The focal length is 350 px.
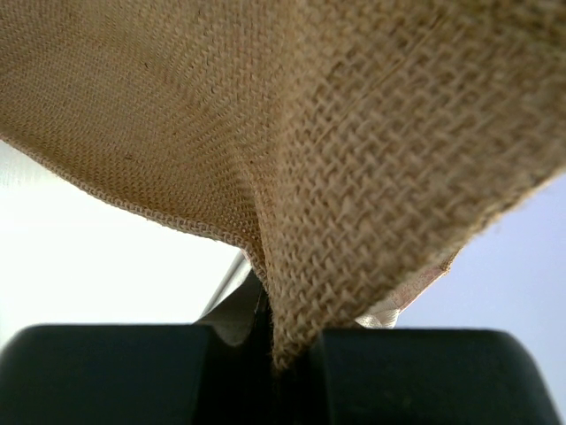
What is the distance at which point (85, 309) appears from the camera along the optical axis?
0.304 m

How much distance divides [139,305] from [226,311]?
0.316 metres

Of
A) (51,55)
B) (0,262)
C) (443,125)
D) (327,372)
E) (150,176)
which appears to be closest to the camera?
(327,372)

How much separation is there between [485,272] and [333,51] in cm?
83.1

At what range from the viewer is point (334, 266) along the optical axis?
6.4cm

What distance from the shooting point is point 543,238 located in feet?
2.306

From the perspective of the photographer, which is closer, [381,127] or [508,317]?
[381,127]

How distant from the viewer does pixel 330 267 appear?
65 mm

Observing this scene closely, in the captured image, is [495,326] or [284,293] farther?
[495,326]

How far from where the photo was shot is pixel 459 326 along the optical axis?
30.63 inches

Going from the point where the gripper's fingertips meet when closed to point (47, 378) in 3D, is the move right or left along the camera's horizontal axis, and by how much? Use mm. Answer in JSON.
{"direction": "left", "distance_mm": 19}

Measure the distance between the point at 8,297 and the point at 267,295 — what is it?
249mm

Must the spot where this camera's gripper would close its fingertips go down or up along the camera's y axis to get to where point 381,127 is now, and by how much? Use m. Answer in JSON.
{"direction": "up", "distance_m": 0.035}

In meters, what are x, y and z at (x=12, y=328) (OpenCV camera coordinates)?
(-0.203, 0.084, 0.255)

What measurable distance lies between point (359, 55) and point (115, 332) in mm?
60

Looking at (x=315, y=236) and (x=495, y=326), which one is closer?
(x=315, y=236)

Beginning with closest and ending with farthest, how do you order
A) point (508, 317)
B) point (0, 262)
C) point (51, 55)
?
point (51, 55), point (0, 262), point (508, 317)

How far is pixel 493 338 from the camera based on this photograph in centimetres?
3.4

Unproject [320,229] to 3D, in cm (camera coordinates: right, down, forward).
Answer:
(0.7, 0.3, 6.6)

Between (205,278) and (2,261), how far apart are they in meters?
0.235

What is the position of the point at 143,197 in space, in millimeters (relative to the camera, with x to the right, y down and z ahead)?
(-45, -6, 111)

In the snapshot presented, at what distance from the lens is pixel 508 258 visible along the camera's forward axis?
0.734 m

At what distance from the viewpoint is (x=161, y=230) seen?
35.1 cm

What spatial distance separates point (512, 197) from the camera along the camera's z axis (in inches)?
1.99

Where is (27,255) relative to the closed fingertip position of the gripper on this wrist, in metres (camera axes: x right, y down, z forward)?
(-0.184, 0.010, 0.098)

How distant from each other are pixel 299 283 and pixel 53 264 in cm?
26.9

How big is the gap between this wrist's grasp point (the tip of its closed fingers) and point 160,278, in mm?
263
